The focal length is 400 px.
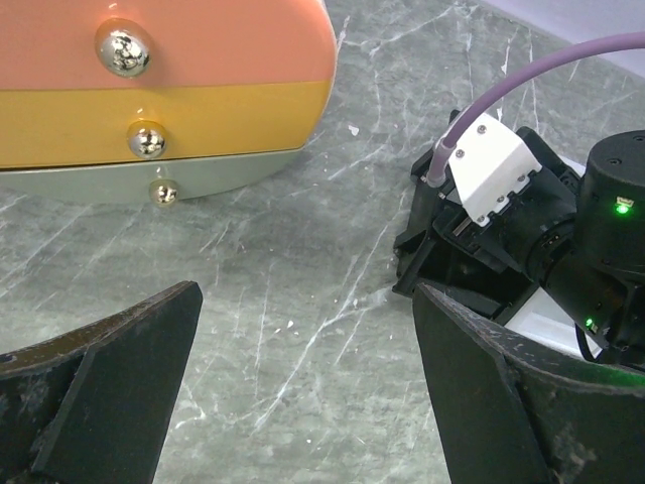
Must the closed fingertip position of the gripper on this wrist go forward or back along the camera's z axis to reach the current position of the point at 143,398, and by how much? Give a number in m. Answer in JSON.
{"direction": "back", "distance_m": 0.047}

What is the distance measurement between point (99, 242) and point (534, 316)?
1.339ft

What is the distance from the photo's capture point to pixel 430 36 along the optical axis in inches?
19.90

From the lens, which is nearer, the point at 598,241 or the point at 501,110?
the point at 598,241

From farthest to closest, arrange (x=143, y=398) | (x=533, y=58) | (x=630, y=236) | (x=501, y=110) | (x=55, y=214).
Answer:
(x=533, y=58)
(x=501, y=110)
(x=55, y=214)
(x=630, y=236)
(x=143, y=398)

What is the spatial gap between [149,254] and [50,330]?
0.313 ft

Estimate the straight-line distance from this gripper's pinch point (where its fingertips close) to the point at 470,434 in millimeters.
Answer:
70

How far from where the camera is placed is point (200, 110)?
23.0cm

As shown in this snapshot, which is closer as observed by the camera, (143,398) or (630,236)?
(143,398)

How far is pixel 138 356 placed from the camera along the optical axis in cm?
10.0

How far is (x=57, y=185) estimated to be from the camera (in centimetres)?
27.6

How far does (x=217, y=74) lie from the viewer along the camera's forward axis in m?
0.205

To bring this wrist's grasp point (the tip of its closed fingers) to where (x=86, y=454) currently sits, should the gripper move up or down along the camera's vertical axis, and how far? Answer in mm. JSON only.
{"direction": "down", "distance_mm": 23}

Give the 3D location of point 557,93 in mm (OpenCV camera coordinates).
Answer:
(327, -209, 540)

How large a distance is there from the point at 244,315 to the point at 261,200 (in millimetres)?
112

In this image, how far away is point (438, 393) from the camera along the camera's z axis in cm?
11.9

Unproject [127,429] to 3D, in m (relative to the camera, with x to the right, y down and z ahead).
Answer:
(-0.047, 0.045, 0.095)

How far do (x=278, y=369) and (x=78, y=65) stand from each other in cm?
27.0

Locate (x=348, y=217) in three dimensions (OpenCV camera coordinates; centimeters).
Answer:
(2.8, -2.8, 40.8)

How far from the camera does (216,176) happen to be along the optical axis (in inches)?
12.52

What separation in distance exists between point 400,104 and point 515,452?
44.4cm

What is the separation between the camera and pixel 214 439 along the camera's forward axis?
1.064 feet

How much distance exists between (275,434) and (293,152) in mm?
237

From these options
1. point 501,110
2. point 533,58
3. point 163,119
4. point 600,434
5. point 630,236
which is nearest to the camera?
point 600,434

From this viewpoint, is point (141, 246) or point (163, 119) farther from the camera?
point (141, 246)

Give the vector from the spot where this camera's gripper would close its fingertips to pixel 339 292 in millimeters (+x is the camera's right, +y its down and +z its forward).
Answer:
(16, 28, 236)

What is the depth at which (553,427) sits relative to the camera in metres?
0.061
